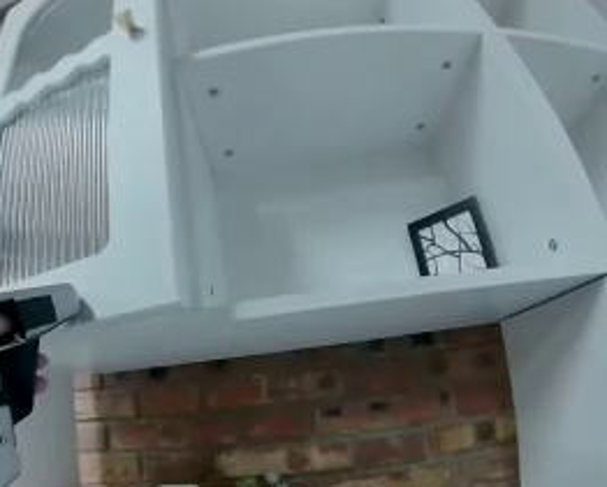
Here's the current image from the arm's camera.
Find the distance between the spot at (235,404) and the camera. (in mm) A rough figure will do. Answer: 509 mm
distance from camera to the spot at (91,272) in mm? A rough figure will do. Answer: 244 mm
I need to know if the spot at (401,61) is closer than 600 mm to the camera. Reply YES or NO. Answer: YES
Give an estimate of the distance between the spot at (165,471) and the spot at (8,179). (in mm) A rough figure will do. Answer: 496 mm
Which lies at the greater depth: the spot at (478,121) or the spot at (8,179)? Answer: the spot at (478,121)
Is the spot at (404,179) less than 300 mm from the camera? Reply YES or NO. Answer: NO
How distant is the spot at (235,404) from the spot at (91,272) in mm? A rough figure will do. Answer: 362 mm
Checking: how far is the spot at (165,471) from my camera right now in mm? A rough figure will do. Answer: 455 mm
